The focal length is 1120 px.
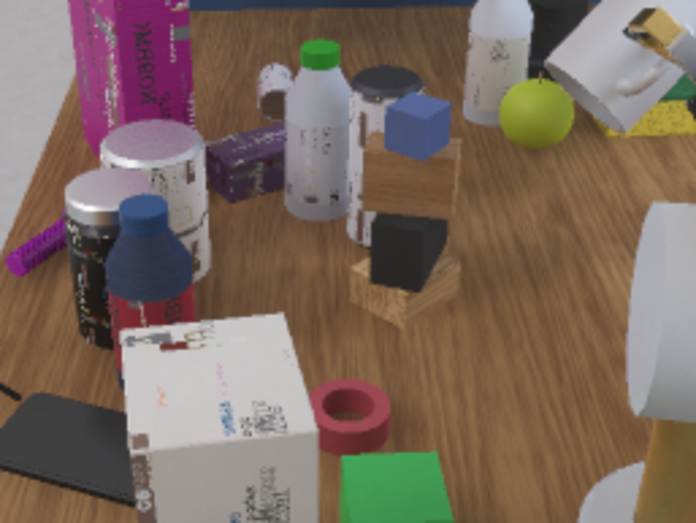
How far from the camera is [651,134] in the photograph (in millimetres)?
1048

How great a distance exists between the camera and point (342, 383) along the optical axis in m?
0.706

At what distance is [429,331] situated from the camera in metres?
0.787

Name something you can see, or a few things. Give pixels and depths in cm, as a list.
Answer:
- bottle (496, 44): 102.4 cm

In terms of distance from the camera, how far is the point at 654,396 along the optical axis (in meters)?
0.486

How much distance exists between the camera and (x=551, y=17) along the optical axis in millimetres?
1108

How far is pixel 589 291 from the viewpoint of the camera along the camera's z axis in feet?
2.738

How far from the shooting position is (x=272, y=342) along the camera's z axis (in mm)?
458
